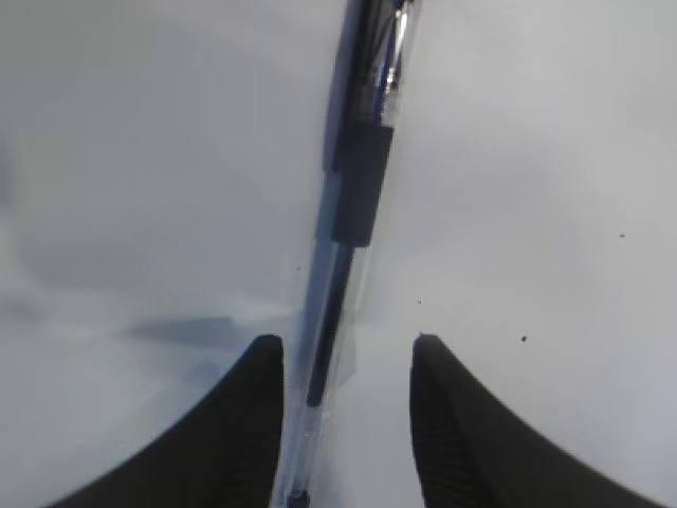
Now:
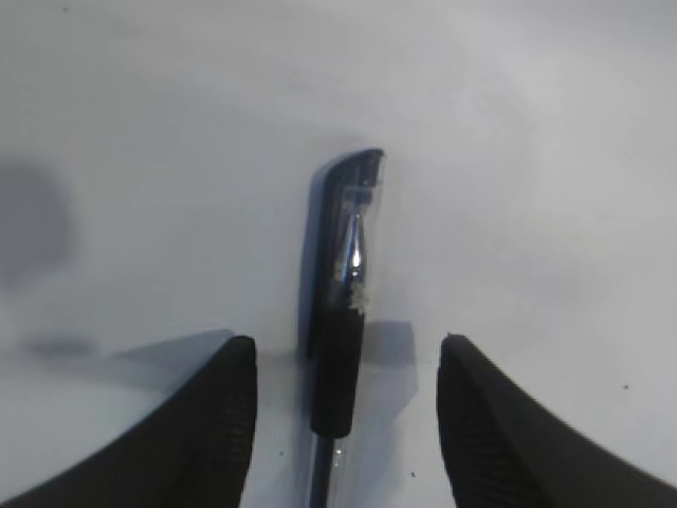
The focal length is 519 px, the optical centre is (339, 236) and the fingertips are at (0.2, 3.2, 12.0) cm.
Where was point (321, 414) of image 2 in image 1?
[343, 222]
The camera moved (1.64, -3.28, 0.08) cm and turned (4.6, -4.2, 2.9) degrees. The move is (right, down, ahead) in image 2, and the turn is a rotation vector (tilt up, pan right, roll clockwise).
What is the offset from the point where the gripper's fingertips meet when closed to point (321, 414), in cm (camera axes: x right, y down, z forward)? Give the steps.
In image 1: (343, 222)
Lens distortion: small
Corrected for the turn = (343, 222) rotated by (-4.6, 4.2, -2.9) degrees = (382, 263)
Shift in y = 263 - 414 = -151 px
Pixels from centre = 263 - 236 = 27 px
Depth = (focal length × move down - pixels from centre × move ahead) / shift = (519 × (-3.28) - 27 × 0.08) / (-151) = (-1702.32 - 2.16) / (-151) = -1704.48 / (-151) = 11.3 cm
Right of the camera = (x - centre x) × depth / focal length = (321 - 339) × 11.3 / 519 = -0.4 cm
Down from the camera = (y - centre y) × depth / focal length = (414 - 236) × 11.3 / 519 = 3.9 cm
Offset = (right, down, depth) - fingertips = (-0.4, 3.9, 11.3) - (0.2, 3.2, 12.0) = (-0.6, 0.7, -0.7) cm
Is that point where the fingertips would close? yes
